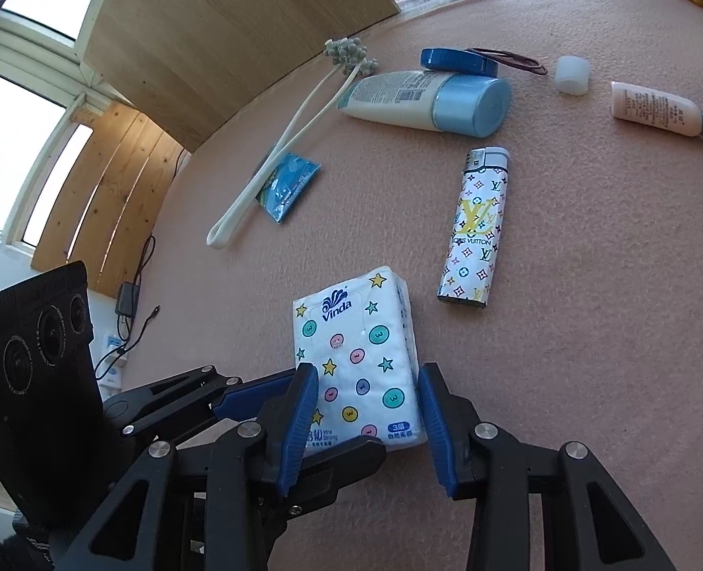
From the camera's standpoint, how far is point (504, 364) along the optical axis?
11.3 centimetres

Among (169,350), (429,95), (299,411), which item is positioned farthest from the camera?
(169,350)

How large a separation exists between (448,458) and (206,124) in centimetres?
67.4

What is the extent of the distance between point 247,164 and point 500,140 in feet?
0.978

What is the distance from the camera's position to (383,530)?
116 millimetres

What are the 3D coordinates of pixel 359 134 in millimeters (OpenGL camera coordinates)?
(5, 118, -222)

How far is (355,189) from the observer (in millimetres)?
202

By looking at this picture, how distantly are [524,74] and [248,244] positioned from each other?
0.861 ft

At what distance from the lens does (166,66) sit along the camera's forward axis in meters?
0.392

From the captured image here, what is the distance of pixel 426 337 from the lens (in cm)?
13.9

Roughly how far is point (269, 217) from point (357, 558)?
261 millimetres

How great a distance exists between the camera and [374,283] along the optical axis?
126mm

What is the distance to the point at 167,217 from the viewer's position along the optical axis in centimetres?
55.2

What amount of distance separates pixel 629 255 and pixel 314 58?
450 millimetres

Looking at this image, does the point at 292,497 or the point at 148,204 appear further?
the point at 148,204

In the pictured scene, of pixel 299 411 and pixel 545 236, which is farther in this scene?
pixel 545 236

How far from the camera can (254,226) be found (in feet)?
0.901

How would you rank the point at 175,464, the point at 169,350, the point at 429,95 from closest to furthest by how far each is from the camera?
the point at 175,464 < the point at 429,95 < the point at 169,350

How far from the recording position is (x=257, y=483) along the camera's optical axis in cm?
6.3

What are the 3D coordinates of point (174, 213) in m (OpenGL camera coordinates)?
(-0.343, 0.139, -0.517)

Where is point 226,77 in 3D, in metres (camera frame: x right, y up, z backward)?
(-0.220, 0.358, -0.413)

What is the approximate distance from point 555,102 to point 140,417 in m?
0.282
